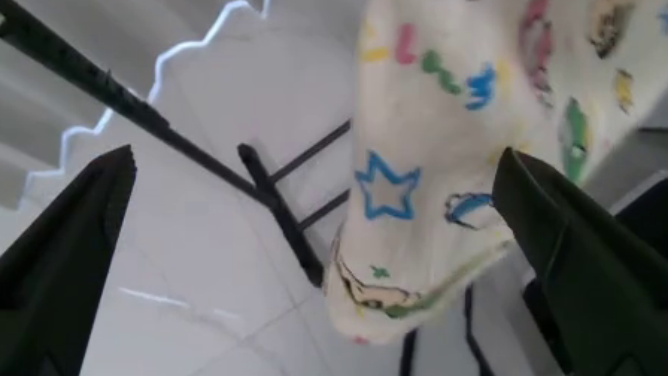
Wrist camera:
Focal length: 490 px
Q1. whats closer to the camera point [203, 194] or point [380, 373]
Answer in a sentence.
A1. That's point [380, 373].

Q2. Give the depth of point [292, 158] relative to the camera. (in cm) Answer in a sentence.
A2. Point [292, 158] sits about 118 centimeters away.

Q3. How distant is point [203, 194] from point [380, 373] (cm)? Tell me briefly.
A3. Somewhere around 61 centimeters.

